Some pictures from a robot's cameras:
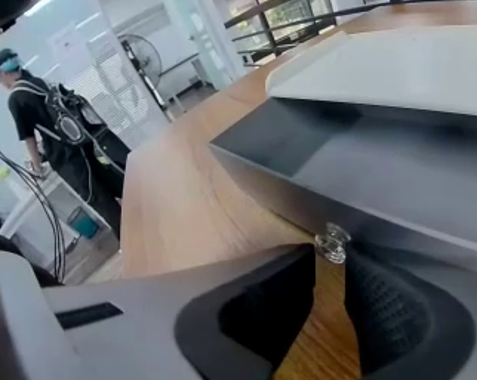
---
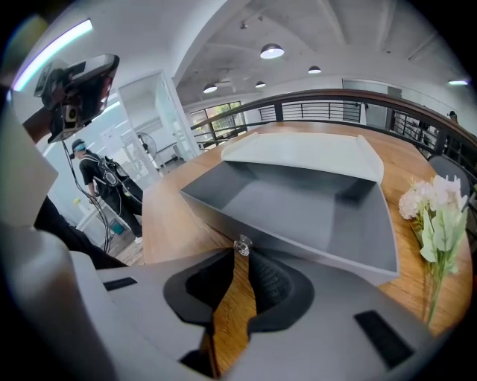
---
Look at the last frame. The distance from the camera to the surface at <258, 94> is 5711 mm.
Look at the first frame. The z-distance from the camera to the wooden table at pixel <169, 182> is 339 mm.
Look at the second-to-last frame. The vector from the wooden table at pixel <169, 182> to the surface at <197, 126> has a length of 157 mm.
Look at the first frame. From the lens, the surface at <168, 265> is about 225 mm away.
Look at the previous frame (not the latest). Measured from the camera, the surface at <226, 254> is 194 mm away.
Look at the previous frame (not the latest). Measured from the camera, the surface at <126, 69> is 2281 mm away.
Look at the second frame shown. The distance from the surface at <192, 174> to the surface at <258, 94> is 8180 mm.
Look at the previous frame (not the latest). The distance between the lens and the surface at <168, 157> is 405 mm.
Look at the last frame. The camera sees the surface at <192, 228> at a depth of 189 mm.
